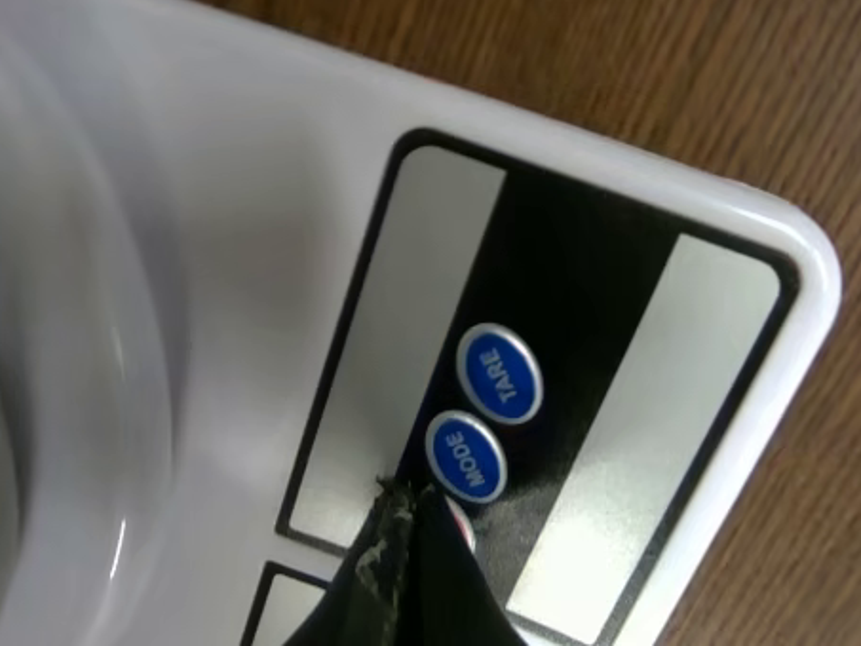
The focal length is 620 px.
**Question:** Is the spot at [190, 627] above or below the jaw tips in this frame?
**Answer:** below

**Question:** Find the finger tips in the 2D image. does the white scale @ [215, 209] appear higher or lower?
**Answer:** higher

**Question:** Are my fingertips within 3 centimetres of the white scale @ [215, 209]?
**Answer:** no

